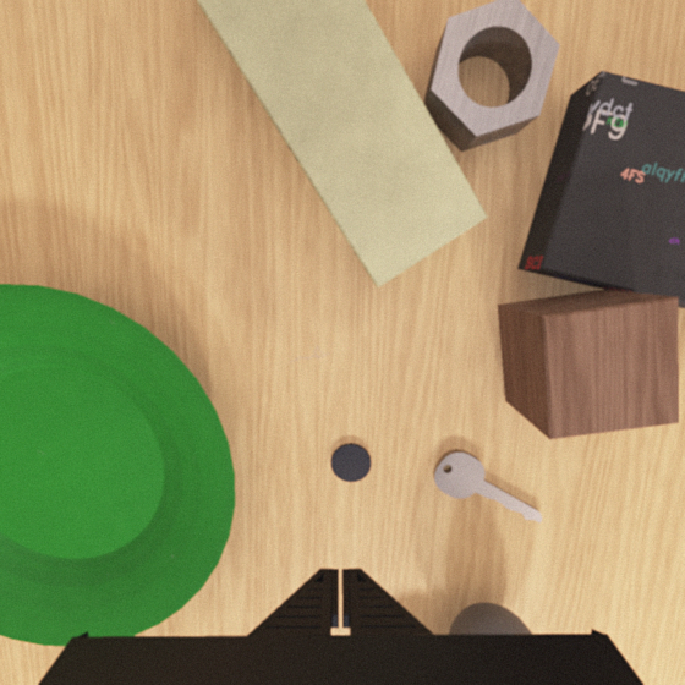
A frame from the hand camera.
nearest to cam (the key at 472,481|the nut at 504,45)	nut
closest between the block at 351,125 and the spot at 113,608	block at 351,125
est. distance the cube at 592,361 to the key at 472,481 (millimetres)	79
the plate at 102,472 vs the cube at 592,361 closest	cube
